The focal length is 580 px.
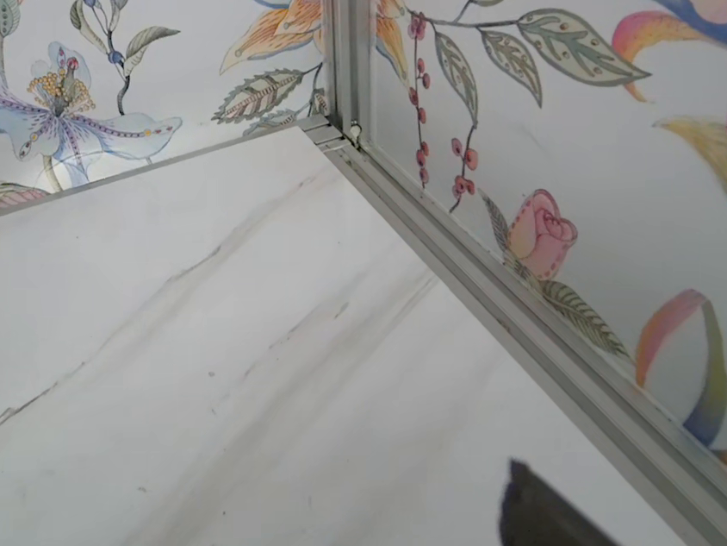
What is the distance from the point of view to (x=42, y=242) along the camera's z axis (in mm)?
437

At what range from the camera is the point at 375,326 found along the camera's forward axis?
15.17 inches

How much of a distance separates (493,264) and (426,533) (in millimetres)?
244

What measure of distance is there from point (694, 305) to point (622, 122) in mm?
97

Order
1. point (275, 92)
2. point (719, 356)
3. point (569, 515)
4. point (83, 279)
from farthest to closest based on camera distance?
point (275, 92) > point (83, 279) > point (719, 356) > point (569, 515)

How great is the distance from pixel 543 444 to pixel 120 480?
0.709 feet

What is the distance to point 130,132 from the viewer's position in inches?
21.27

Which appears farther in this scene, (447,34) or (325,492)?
(447,34)

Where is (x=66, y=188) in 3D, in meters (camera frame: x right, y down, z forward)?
(-0.297, -0.076, 0.528)

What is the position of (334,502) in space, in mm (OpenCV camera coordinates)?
(-18, 102, 306)

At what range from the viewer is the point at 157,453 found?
316 mm

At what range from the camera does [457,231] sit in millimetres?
527

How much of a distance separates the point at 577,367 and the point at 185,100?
1.287 feet

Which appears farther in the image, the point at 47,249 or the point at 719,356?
the point at 47,249

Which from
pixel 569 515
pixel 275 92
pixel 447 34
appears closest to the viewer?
pixel 569 515

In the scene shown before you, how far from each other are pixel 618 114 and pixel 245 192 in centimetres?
27.1

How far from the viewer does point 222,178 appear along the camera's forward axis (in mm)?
501

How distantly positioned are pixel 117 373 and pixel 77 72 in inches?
11.54

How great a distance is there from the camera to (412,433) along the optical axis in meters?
0.335

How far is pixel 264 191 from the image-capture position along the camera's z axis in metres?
0.487

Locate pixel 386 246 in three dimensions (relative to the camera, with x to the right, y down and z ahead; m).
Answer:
(0.012, -0.020, 0.440)

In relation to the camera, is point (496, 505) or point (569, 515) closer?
point (569, 515)

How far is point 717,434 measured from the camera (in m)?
0.387
